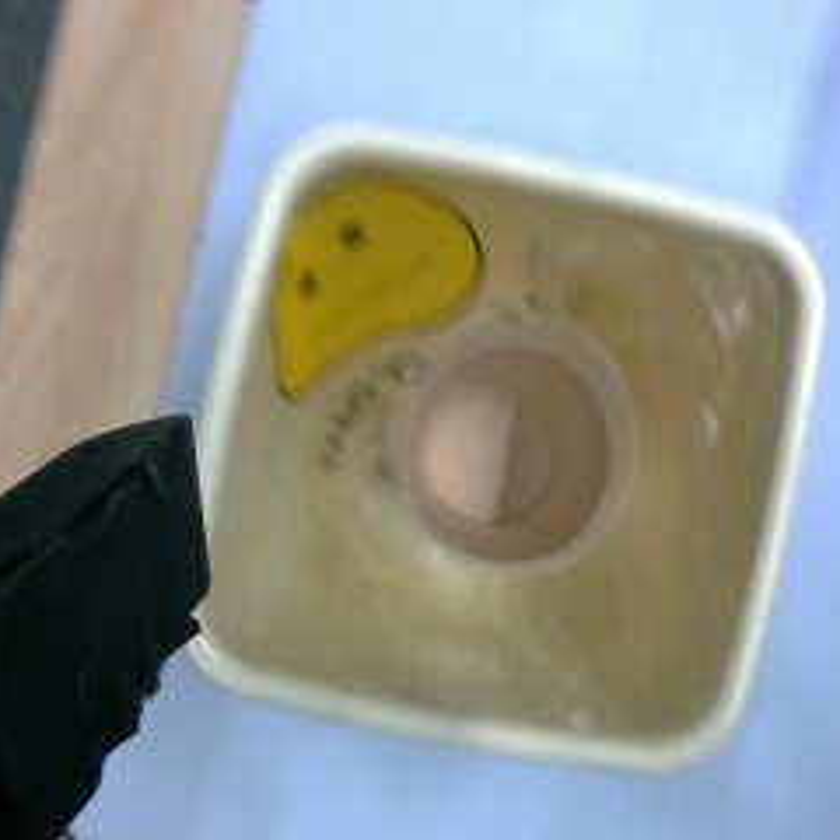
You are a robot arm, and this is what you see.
From where the picture was taken, the yellow smiley sticker is about 24.7 cm away.
The 3D distance between the bin @ (747,579) and the cup @ (509,460) comes to 15.0 cm.
In this image, the depth of the cup is roughly 34.1 cm.
Width-wise, the bin comes in at 15.7 cm.
Looking through the camera, the bin is about 20.9 cm away.
